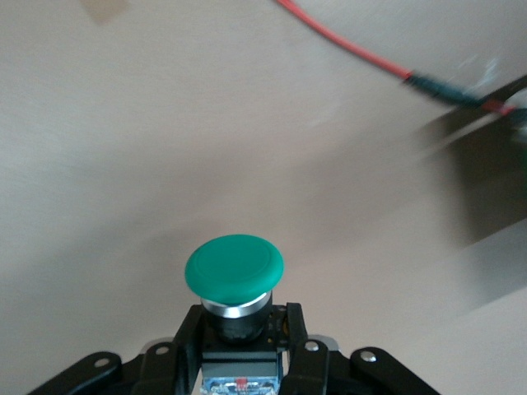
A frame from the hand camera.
[request] Would you mind estimating how wide the green-capped button at pixel (235, 267) is?
[reply] roughly 3.9 cm
